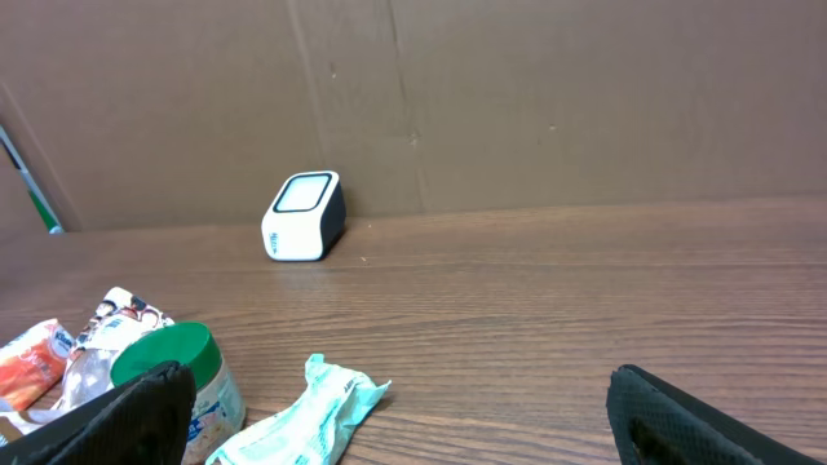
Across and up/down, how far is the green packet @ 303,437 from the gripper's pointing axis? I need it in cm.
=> The gripper should go 7.2 centimetres left and 16.8 centimetres down.
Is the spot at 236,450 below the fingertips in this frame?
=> Yes.
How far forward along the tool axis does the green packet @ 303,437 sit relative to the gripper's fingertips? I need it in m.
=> Estimated 0.122 metres.
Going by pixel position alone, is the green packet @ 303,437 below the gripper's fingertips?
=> Yes.
